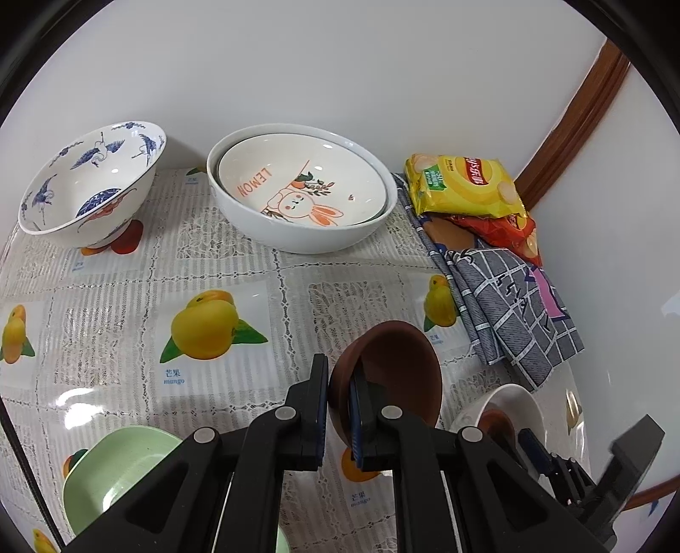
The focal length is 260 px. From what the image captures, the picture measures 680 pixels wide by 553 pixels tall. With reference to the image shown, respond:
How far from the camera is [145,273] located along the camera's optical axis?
0.633 feet

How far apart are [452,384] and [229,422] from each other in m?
0.207

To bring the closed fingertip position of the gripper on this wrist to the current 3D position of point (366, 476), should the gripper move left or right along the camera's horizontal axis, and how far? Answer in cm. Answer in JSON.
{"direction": "right", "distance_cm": 2.4}

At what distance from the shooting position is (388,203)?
24.2 centimetres

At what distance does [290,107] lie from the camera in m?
0.261

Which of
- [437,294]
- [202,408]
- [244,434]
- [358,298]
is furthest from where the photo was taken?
[437,294]

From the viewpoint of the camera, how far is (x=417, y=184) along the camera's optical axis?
1.078 feet

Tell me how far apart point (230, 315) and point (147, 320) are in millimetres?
75

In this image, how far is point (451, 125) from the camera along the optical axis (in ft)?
1.077

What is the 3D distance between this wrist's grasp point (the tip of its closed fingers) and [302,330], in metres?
0.089

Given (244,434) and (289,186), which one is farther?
(289,186)

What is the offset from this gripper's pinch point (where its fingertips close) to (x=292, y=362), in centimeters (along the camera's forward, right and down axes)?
(7.0, -3.4, 1.7)

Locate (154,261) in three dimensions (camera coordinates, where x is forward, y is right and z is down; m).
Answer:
(0.201, -0.169, -0.032)

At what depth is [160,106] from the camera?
0.192m

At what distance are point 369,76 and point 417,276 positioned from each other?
26.3cm

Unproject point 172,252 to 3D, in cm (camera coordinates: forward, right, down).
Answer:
(21.2, -15.5, -4.1)

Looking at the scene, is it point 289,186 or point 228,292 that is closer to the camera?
point 228,292

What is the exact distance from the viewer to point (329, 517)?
14.4 cm

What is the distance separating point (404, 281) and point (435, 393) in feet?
0.562

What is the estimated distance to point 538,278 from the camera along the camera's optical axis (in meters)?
0.332

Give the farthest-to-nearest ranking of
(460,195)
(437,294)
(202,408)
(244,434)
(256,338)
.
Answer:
(460,195)
(437,294)
(256,338)
(202,408)
(244,434)

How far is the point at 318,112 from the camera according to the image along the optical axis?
0.277m

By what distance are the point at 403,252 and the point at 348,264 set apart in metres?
0.084

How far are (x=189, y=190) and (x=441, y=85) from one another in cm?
37.1

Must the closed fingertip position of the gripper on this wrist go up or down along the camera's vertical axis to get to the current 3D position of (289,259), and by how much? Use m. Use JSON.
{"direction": "up", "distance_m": 0.070}

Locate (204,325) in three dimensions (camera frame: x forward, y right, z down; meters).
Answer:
(0.186, -0.102, 0.023)

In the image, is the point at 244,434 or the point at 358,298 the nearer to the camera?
the point at 244,434
